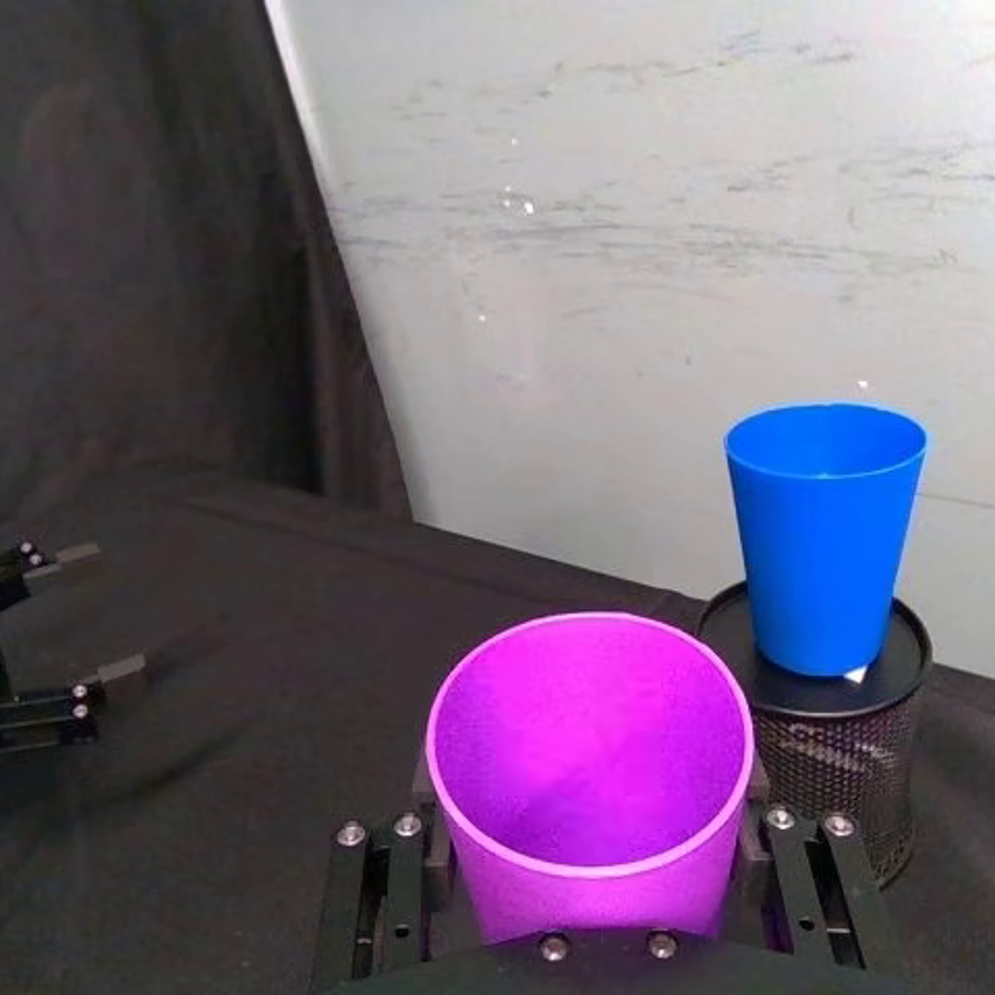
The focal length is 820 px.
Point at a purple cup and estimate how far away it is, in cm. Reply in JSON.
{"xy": [591, 736], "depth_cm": 16.9}
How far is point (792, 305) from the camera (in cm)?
64.6
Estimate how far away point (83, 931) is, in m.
0.34
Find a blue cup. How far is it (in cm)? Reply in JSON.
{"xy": [840, 519], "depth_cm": 24.4}
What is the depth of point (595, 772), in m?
0.17
